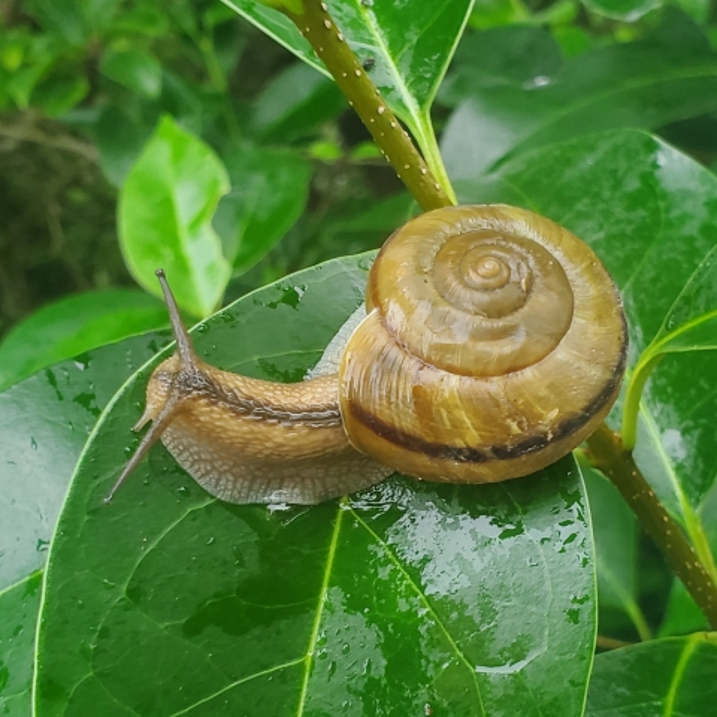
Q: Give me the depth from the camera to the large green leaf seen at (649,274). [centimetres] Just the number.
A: 12.7
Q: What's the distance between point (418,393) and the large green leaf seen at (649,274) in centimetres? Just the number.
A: 3.9
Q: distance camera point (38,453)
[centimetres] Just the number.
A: 11.6
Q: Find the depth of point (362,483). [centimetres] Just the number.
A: 10.6
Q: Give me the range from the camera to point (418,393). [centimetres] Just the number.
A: 10.5
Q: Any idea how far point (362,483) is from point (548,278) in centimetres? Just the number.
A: 2.8
